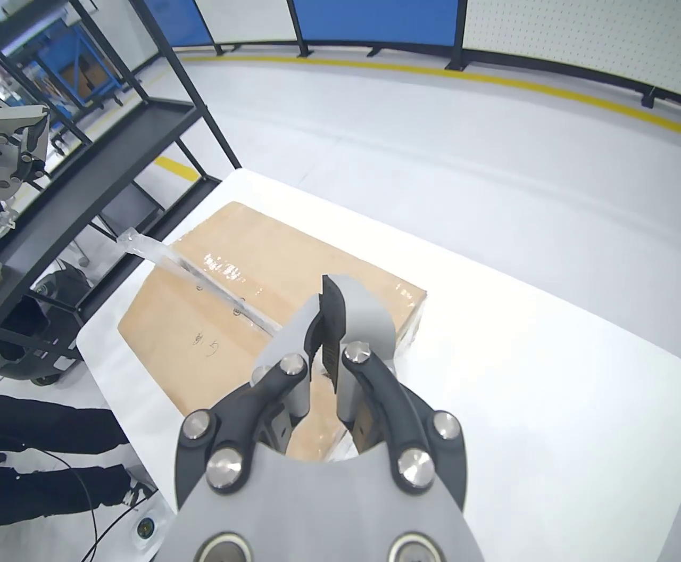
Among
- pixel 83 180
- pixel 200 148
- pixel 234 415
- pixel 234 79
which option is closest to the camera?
pixel 234 415

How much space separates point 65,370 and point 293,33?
10.119 feet

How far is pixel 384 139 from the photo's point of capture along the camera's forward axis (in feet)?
5.08

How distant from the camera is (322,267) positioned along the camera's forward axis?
11.17 inches

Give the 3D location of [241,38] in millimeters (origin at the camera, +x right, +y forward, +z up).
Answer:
(-973, 2573, 2589)

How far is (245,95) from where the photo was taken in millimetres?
2226

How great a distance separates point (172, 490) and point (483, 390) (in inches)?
18.58

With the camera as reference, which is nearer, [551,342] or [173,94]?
[551,342]

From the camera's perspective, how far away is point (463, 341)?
1.203ft

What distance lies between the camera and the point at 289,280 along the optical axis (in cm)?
27.6

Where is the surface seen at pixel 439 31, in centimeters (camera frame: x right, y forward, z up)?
(75.3, 165.3, 174.2)

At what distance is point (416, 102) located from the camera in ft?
5.56

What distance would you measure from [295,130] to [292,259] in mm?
1828

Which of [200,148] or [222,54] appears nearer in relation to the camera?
[200,148]

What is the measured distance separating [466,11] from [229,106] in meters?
1.92

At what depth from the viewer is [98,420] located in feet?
2.53

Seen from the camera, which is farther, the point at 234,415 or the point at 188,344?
the point at 188,344

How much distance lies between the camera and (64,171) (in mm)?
699

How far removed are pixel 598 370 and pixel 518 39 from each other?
2094 millimetres

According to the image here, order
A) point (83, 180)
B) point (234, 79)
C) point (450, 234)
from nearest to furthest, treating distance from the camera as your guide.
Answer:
point (83, 180), point (450, 234), point (234, 79)

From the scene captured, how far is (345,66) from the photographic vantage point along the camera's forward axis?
2.12 m

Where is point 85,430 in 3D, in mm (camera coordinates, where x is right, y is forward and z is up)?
(-736, 717, -453)

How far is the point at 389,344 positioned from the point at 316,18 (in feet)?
9.98
